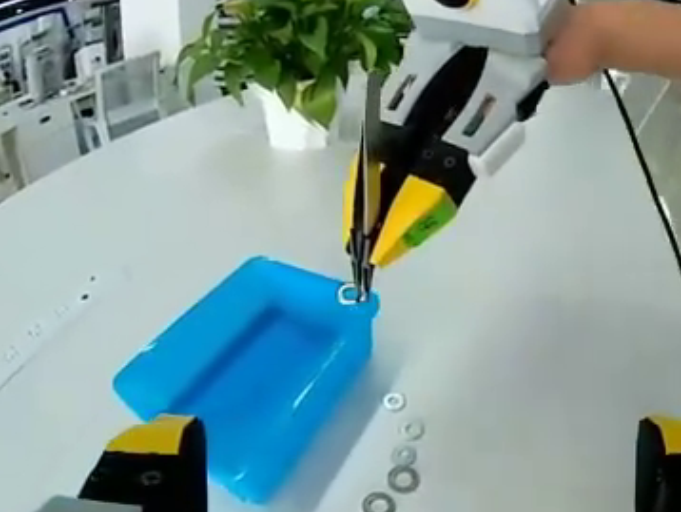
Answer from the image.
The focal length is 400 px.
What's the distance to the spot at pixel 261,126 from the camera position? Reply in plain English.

I'd say 85.3 centimeters.

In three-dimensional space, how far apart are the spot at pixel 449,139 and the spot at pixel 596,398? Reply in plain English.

I get 22.0 centimeters.

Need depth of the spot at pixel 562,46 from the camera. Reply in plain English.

It's roughly 17.4 centimeters from the lens.

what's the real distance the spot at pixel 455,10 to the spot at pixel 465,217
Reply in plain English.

About 33.4 centimeters.

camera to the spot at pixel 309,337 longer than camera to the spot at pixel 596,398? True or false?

true

